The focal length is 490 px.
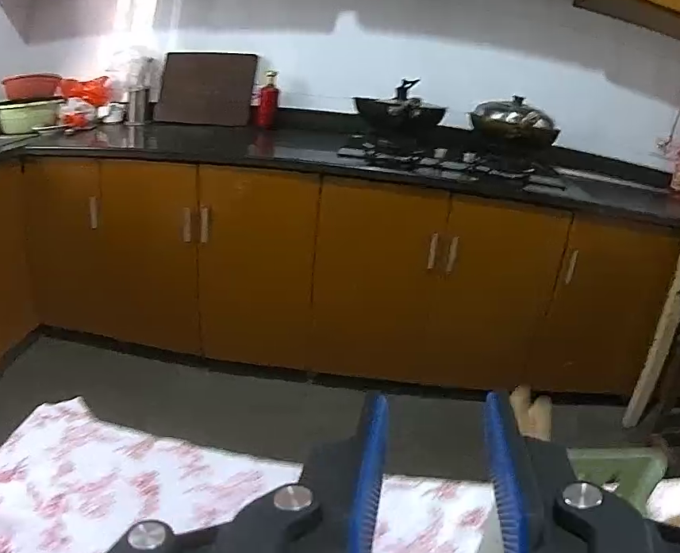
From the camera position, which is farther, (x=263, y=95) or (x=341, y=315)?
(x=263, y=95)

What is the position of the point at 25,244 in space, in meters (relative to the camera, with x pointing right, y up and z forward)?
(-1.229, 0.125, 1.596)

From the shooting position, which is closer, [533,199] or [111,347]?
[533,199]

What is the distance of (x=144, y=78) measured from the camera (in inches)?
73.35

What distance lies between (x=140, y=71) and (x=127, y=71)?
0.060 metres

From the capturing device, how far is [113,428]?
0.499m

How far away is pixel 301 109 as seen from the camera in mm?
1886

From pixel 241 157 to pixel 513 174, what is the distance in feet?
2.806

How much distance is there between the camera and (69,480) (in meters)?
0.417

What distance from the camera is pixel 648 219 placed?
51.44 inches

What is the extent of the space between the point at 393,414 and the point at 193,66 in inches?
61.26

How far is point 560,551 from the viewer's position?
67mm

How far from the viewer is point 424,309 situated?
152.4 centimetres

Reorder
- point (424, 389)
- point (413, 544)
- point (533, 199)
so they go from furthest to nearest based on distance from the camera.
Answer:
point (424, 389) → point (533, 199) → point (413, 544)

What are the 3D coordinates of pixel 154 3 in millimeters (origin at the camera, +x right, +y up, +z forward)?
(-873, 1175, 1798)

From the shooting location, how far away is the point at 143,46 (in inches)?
73.43

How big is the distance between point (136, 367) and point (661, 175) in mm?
2288

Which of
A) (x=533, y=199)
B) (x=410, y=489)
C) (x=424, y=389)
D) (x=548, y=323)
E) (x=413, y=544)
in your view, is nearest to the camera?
(x=413, y=544)

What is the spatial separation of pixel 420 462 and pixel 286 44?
1609mm

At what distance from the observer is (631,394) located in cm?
157.8

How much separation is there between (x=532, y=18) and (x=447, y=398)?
1.515 metres

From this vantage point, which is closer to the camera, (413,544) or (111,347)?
(413,544)

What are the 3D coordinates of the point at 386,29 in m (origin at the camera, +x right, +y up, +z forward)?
(0.144, 0.966, 1.735)
